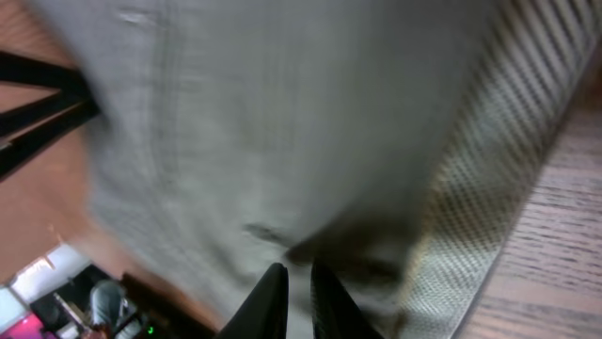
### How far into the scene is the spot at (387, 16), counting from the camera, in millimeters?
It's 85 millimeters away.

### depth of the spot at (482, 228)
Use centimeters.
10.4 centimeters or so.

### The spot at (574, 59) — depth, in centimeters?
The spot at (574, 59) sits about 7.1 centimeters away.

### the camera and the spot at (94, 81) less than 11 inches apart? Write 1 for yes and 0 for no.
1

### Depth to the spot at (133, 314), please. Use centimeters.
It's roughly 40.6 centimeters from the lens.

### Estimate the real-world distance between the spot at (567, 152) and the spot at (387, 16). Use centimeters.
Estimated: 6.1 centimeters.

